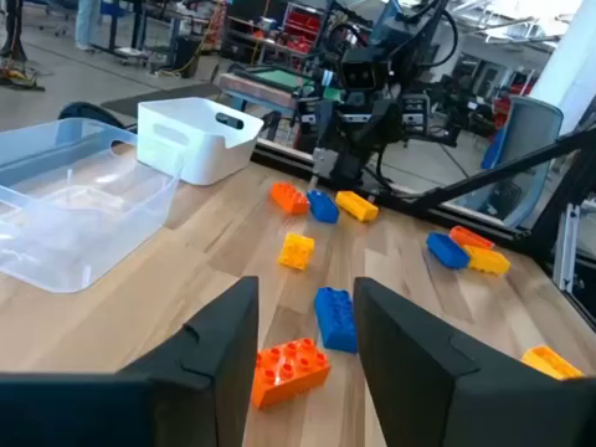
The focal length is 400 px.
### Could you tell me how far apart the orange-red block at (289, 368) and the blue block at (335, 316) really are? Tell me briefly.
Around 87mm, point to point.

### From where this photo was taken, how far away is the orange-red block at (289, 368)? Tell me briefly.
Somewhere near 283mm.

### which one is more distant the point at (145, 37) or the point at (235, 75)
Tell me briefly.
The point at (145, 37) is deeper.

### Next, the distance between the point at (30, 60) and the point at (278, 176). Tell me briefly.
Just about 4937mm.

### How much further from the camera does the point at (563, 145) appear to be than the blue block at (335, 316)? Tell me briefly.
302mm farther.

